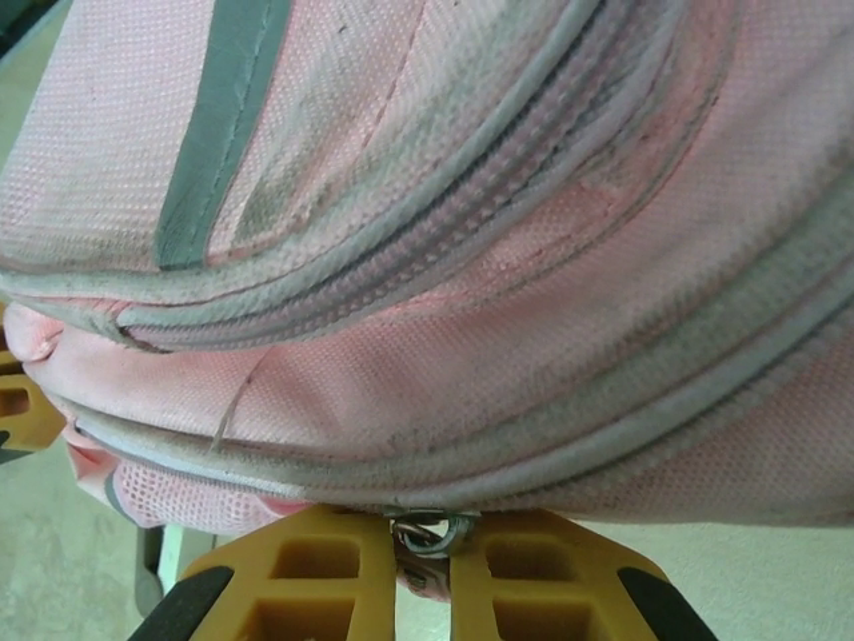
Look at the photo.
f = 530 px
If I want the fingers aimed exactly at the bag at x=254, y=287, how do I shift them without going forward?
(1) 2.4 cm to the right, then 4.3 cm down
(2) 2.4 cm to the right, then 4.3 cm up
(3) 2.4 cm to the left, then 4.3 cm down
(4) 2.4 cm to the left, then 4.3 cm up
4
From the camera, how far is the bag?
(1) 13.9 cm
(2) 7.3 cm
2
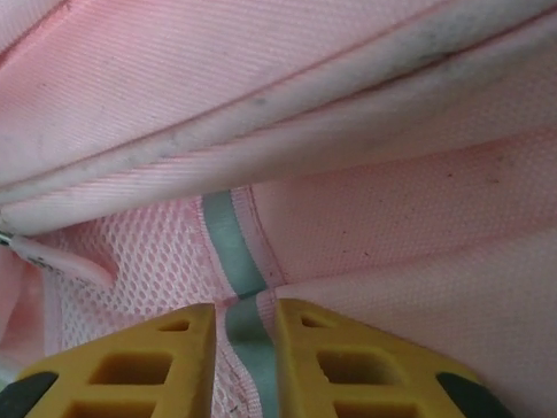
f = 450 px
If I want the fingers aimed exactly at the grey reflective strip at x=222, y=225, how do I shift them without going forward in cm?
0.5 cm to the left, then 1.9 cm up
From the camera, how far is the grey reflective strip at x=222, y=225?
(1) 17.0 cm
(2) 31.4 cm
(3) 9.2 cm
3
